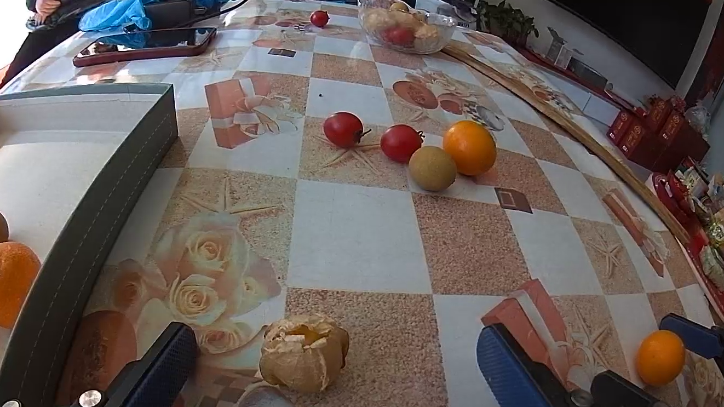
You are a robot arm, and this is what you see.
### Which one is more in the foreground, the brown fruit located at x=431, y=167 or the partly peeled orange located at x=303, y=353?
partly peeled orange

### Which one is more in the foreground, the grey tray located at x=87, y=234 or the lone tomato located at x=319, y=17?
grey tray

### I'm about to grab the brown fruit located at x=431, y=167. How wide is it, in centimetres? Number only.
3

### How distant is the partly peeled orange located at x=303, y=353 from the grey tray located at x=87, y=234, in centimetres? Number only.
10

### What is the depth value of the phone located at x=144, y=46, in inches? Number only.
11

